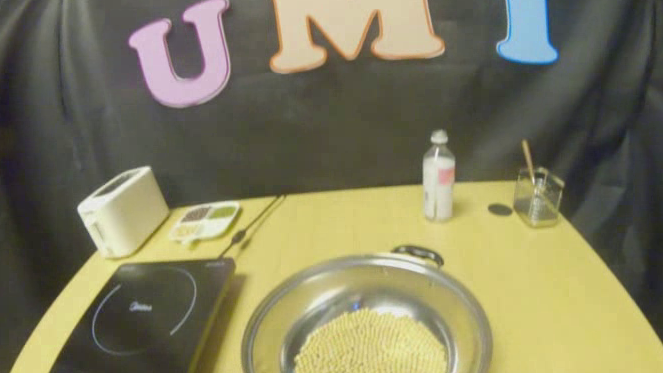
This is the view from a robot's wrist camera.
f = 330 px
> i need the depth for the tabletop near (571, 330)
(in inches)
11.9
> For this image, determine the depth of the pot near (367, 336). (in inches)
14.2
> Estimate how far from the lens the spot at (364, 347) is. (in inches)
13.6
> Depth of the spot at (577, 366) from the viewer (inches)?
9.6
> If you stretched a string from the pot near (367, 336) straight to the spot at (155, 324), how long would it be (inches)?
12.0
